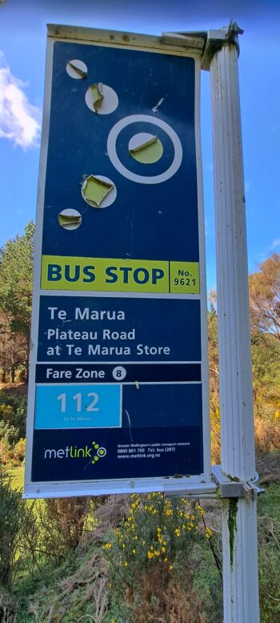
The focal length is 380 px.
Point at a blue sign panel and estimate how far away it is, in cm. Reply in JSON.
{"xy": [119, 271], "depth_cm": 86.0}
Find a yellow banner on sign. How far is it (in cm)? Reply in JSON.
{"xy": [118, 275], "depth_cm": 86.0}
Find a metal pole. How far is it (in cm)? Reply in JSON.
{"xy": [234, 343], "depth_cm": 83.2}
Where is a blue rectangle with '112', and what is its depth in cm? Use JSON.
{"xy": [78, 406], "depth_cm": 81.6}
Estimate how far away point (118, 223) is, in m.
0.87
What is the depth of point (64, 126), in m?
0.88
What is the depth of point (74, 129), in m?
0.88
